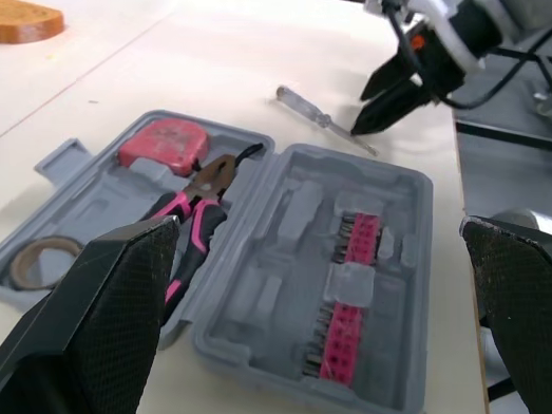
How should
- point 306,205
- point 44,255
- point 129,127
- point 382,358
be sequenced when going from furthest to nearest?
point 129,127
point 306,205
point 44,255
point 382,358

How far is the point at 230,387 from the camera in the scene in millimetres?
208

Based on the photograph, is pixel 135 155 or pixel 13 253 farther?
pixel 135 155

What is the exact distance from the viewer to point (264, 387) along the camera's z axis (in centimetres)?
20.2

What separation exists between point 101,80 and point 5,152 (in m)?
0.138

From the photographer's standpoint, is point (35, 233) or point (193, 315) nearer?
point (193, 315)

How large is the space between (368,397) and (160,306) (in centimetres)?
15.2

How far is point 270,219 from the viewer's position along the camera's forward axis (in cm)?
28.8

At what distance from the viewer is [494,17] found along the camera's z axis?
0.998ft

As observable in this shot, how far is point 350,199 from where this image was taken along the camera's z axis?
0.999 ft

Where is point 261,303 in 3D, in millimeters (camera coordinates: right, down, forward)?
(-8, 56, 242)

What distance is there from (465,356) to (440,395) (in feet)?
0.102

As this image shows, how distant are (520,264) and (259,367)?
16.3 centimetres

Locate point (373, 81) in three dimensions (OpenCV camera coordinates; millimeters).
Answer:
(99, -128, 418)

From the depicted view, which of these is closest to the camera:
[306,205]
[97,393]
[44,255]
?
[97,393]

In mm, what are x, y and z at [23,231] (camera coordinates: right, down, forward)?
(-155, 15, 257)

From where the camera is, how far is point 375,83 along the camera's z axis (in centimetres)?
41.5

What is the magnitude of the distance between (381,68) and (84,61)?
32.6 cm

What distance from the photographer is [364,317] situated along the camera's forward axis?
0.235m

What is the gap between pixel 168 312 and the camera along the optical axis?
22.6cm

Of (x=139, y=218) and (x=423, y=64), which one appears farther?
(x=423, y=64)

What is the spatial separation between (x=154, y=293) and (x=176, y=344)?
0.493ft

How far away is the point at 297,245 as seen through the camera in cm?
27.5
